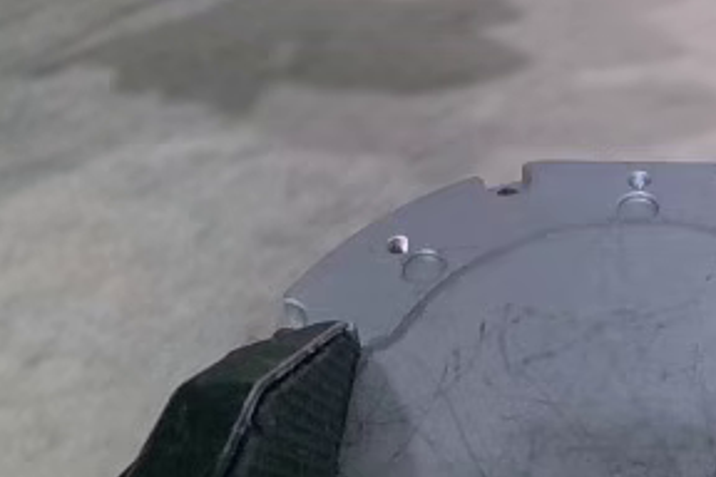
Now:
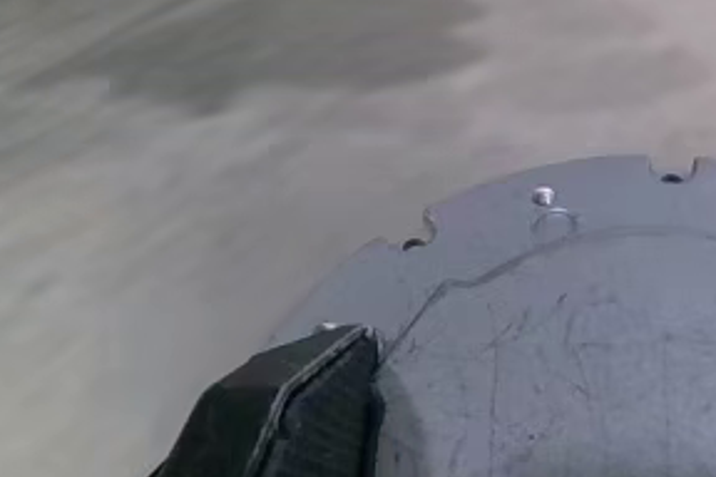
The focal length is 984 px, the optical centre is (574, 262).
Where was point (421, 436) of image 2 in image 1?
moved
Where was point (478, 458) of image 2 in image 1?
moved
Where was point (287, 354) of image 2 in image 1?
on the gripper
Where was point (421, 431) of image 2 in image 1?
moved
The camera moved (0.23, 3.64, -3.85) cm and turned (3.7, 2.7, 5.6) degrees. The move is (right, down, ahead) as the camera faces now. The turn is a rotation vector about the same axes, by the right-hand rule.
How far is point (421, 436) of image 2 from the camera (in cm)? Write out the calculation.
In image 1: it moved, so can't triangulate
Depth ≈ 9.5 cm
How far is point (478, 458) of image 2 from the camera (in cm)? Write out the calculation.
In image 1: it moved, so can't triangulate
Depth ≈ 9.3 cm
